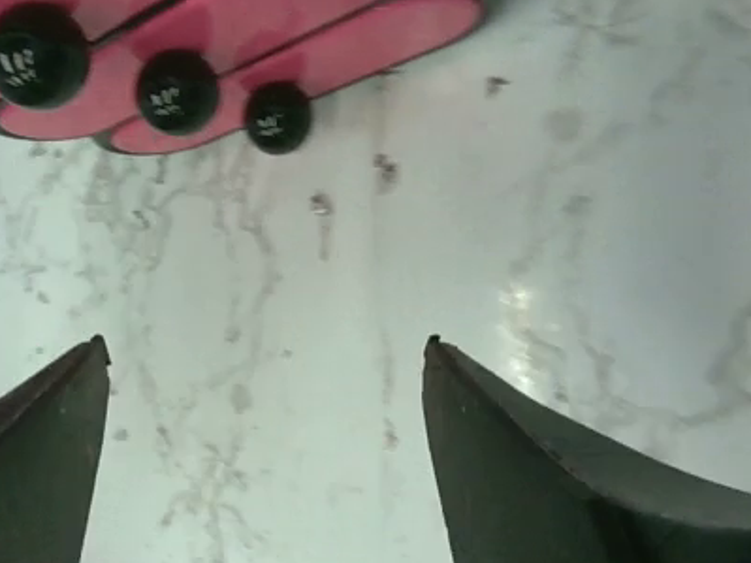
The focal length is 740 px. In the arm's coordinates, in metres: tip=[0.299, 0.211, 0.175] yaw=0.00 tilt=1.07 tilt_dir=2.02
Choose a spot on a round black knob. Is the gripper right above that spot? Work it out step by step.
Round black knob: at (36, 49)
Going straight down, the gripper lands at: (537, 326)
Error right in the image ~ -0.078 m
Error up in the image ~ 0.080 m
Image right, in the arm's axes = (cos(yaw), sin(yaw)) = (cos(0.00), sin(0.00)) = (1.000, 0.000)
Image up, in the arm's axes = (-sin(yaw), cos(yaw)) = (0.000, 1.000)
Move = error right * image right + error up * image up = -0.078 * (1.000, 0.000) + 0.080 * (0.000, 1.000) = (-0.078, 0.080) m
Target = tip + move = (0.299, 0.211) + (-0.078, 0.080) = (0.221, 0.291) m
Length of the move = sqrt((-0.078)**2 + 0.080**2) = 0.112 m
Lined up (within 0.02 m)? 0.112 >= 0.02, so no
